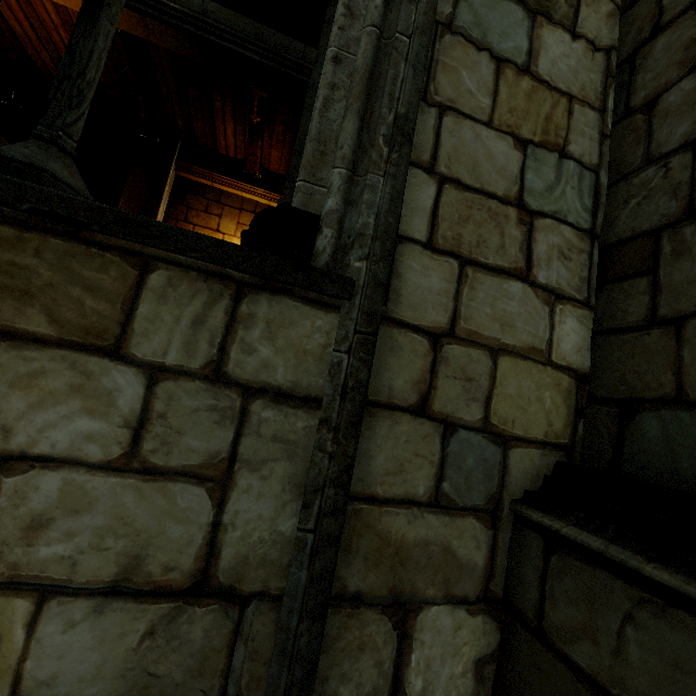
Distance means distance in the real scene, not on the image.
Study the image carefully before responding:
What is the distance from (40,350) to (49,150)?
0.83 m

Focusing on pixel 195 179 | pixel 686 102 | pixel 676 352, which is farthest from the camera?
pixel 195 179

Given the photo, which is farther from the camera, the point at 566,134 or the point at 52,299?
the point at 566,134

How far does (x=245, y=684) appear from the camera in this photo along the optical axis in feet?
3.76

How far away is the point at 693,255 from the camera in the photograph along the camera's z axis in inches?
54.1

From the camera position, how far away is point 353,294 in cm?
136

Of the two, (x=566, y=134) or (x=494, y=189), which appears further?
(x=566, y=134)

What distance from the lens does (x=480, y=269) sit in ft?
5.07

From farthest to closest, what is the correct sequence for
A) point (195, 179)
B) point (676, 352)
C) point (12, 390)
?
1. point (195, 179)
2. point (676, 352)
3. point (12, 390)

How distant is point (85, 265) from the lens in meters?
1.11

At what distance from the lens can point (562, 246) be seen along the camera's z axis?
1.71m

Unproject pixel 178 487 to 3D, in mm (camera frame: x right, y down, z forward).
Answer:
(-555, 459, 1143)

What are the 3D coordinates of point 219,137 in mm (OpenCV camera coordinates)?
(-2744, -4481, 7410)

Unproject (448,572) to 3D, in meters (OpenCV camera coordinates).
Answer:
(0.40, 0.90, 1.39)

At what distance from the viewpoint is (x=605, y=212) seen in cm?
180

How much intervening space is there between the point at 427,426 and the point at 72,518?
1.23 meters

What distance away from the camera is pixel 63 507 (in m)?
1.05

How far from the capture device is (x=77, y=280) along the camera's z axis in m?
1.10

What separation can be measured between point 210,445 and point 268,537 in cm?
38

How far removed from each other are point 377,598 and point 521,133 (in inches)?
84.7

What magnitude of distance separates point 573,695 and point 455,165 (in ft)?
6.55

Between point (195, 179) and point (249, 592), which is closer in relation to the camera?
point (249, 592)

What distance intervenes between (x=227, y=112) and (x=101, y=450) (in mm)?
7530
